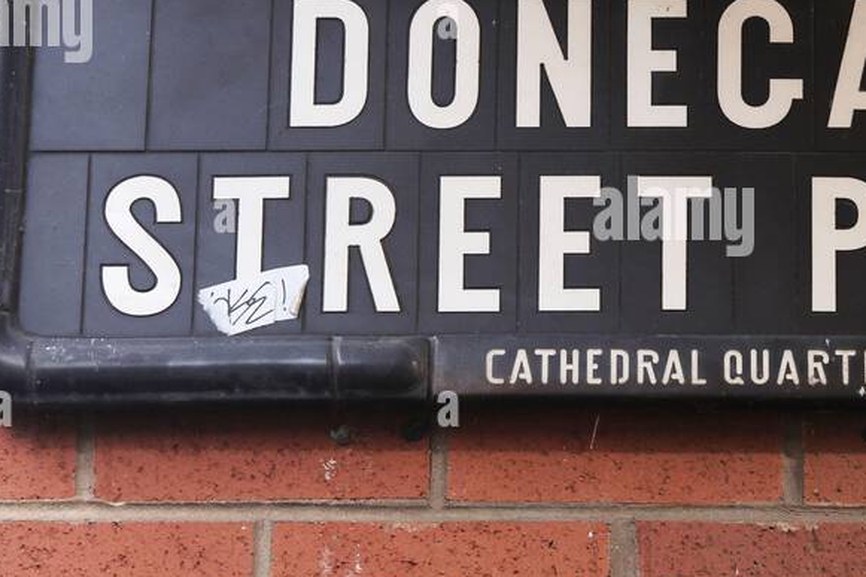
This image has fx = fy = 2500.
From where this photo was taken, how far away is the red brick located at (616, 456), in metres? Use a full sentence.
The picture puts the red brick located at (616, 456) at a depth of 1.61 metres.
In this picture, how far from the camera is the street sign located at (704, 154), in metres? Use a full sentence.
Judging by eye, the street sign located at (704, 154) is 1.61 metres from the camera.
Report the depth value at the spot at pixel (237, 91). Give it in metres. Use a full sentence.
The spot at pixel (237, 91) is at a depth of 1.62 metres.
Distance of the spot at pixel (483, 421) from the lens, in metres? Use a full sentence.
Seen from the camera, the spot at pixel (483, 421) lies at a depth of 1.61 metres.
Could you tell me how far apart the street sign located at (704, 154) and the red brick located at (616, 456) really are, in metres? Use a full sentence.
The Euclidean distance from the street sign located at (704, 154) to the red brick located at (616, 456) measures 0.20 metres.
